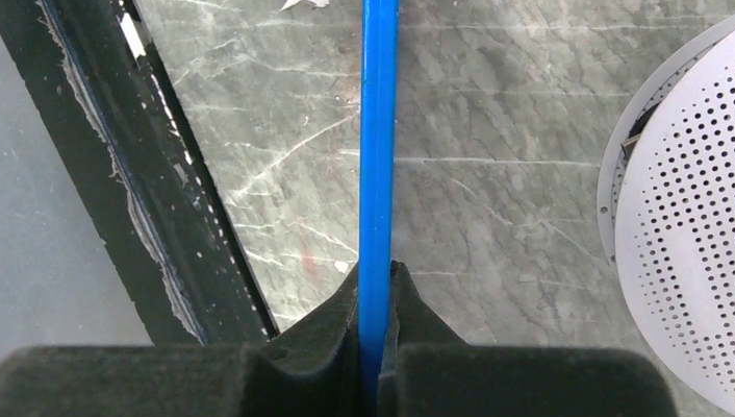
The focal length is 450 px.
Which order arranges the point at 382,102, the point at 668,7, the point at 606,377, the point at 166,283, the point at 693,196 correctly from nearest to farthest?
the point at 606,377, the point at 382,102, the point at 693,196, the point at 668,7, the point at 166,283

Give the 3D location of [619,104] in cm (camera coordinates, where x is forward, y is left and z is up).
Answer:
(23.7, -13.8, 5.7)

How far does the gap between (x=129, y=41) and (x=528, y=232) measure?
30.8cm

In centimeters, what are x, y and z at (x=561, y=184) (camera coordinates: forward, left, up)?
(25.7, -11.4, 1.4)

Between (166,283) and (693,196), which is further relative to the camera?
(166,283)

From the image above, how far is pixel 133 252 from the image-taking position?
38.0 cm

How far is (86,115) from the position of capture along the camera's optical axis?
35.9cm

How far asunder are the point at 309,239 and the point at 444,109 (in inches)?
5.15

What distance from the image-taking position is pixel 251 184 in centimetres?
33.0

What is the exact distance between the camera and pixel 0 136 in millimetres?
400

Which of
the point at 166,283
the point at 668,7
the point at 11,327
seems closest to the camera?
the point at 668,7

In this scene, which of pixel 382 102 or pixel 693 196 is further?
pixel 693 196

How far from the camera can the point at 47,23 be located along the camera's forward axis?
350 mm

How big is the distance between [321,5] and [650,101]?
0.198 m

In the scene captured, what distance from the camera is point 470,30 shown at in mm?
254

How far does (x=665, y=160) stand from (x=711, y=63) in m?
0.040

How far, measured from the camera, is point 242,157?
0.328m

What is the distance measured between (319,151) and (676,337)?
0.227m

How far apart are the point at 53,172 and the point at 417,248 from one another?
1.019 feet

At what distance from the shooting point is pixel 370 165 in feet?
0.256

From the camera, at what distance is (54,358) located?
0.035 m

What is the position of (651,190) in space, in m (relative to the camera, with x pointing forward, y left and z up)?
(0.183, -0.121, 0.008)

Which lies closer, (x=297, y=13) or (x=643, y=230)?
(x=643, y=230)
